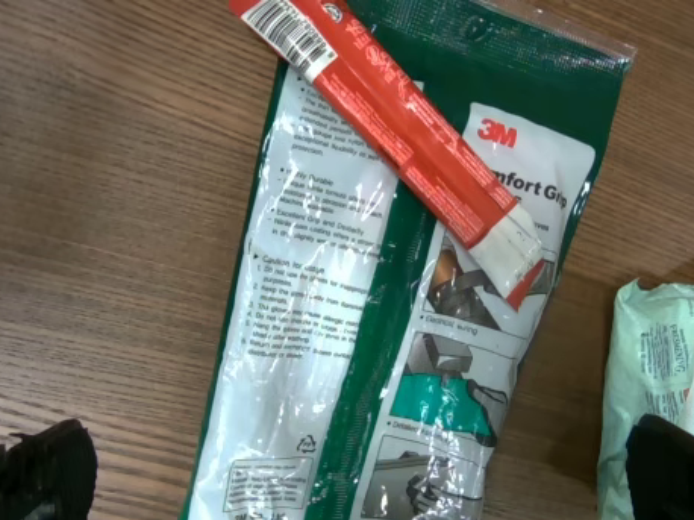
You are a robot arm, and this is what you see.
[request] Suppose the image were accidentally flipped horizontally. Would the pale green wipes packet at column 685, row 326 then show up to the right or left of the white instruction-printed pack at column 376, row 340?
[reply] left
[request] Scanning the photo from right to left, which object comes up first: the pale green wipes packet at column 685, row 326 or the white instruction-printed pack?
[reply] the pale green wipes packet
